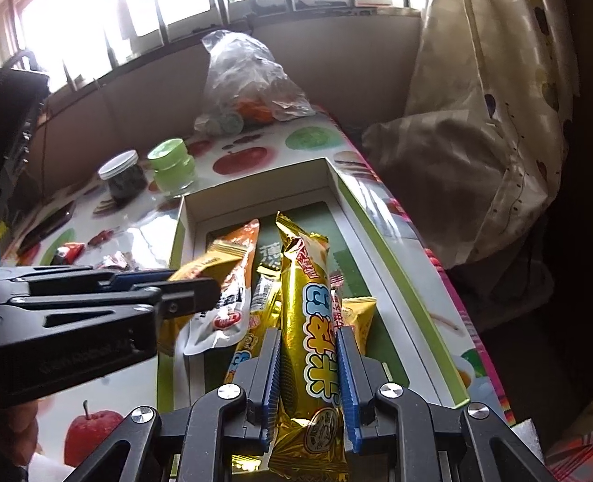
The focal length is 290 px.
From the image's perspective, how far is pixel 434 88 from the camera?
525 mm

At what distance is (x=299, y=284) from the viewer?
12.5 cm

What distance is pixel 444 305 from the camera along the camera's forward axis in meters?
0.173

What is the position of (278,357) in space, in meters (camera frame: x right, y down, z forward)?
(-0.007, 0.042, 0.099)

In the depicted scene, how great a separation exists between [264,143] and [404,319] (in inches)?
14.12

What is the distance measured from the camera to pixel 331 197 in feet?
0.913

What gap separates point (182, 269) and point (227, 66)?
0.409m

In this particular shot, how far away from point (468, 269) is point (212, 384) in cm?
51.4

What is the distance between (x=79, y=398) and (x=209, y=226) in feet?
0.675

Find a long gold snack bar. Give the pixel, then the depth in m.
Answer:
(307, 317), 0.112 m

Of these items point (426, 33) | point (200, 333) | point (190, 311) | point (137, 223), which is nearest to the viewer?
point (190, 311)

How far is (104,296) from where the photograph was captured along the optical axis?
0.307ft

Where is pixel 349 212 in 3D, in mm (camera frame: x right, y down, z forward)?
(45, -24, 240)

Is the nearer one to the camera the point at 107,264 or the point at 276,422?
the point at 276,422

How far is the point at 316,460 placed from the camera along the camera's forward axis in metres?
0.077

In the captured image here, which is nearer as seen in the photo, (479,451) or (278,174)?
(479,451)

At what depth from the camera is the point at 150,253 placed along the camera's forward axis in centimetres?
27.7

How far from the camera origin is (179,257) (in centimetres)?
22.0
